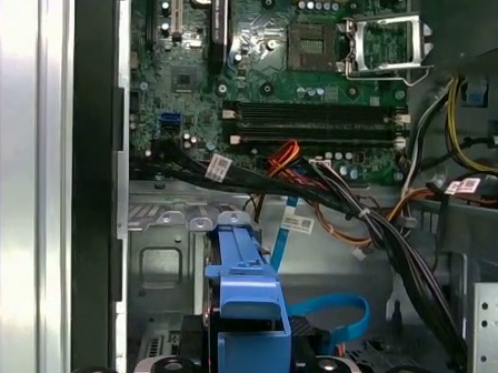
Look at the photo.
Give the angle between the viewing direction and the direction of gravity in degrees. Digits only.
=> 8
